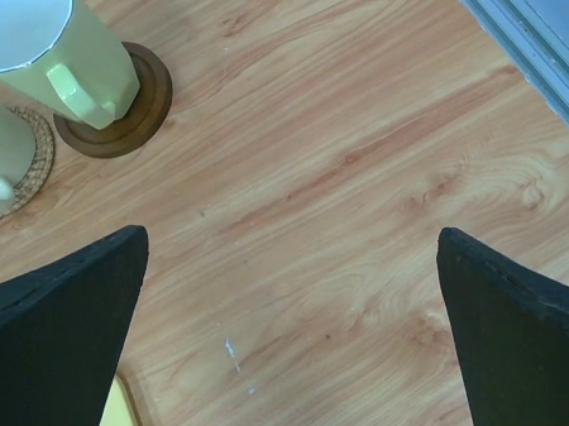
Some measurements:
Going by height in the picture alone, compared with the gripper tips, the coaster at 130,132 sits higher.
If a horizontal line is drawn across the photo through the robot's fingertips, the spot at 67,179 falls above it.
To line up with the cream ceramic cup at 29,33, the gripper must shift left.
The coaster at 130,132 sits 305 millimetres from the gripper's fingertips.
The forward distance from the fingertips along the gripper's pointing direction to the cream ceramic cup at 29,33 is 229 millimetres.
